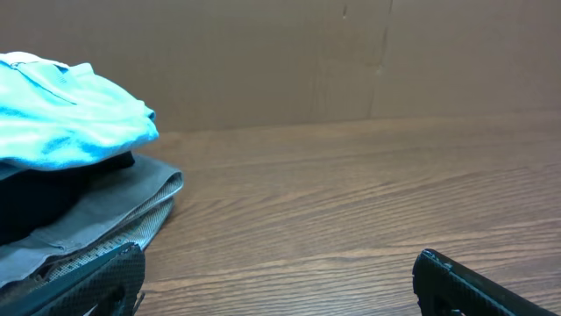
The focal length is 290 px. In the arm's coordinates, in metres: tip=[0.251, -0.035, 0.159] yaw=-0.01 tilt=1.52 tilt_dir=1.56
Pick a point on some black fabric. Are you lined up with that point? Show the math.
Black fabric: at (39, 193)
Where the gripper would land if it went straight down: below the image
Offset right in the image ≈ -0.187 m
Offset up in the image ≈ 0.113 m
Image right, in the arm's axes = (cos(yaw), sin(yaw)) = (cos(-0.01), sin(-0.01)) = (1.000, -0.010)
Image up, in the arm's axes = (-sin(yaw), cos(yaw)) = (0.010, 1.000)
Move = offset right × image right + offset up × image up = -0.187 × (1.000, -0.010) + 0.113 × (0.010, 1.000) = (-0.186, 0.115) m
Goal = tip + move = (0.251, -0.035) + (-0.186, 0.115) = (0.065, 0.080) m
Distance to move = √((-0.186)² + 0.115²) = 0.219 m
Lined up (within 0.02 m)? 0.219 ≥ 0.02, so no
